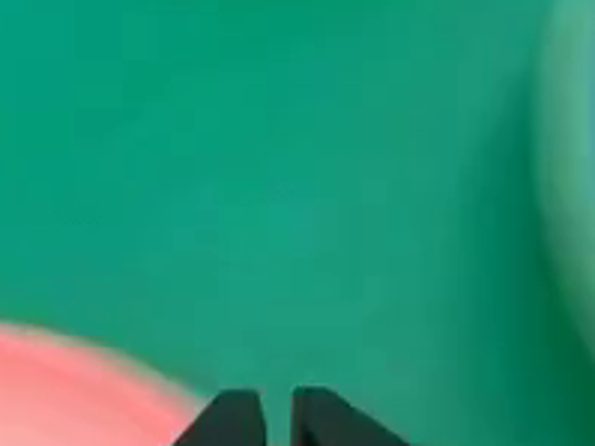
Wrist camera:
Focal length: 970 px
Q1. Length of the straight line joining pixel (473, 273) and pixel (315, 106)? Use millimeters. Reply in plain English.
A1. The straight-line distance between pixel (473, 273) and pixel (315, 106) is 61 mm.

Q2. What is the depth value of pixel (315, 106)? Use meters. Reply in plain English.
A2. Relative to the camera, pixel (315, 106) sits at a depth of 0.265 m.

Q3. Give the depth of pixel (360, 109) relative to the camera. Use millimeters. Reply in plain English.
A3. Looking through the camera, pixel (360, 109) is about 266 mm away.

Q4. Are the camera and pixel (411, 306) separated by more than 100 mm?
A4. yep

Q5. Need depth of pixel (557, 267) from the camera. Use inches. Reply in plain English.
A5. Along the camera's viewing axis, pixel (557, 267) is 9.9 in out.

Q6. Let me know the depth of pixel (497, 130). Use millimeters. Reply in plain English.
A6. From the viewpoint of this photo, pixel (497, 130) is 267 mm away.

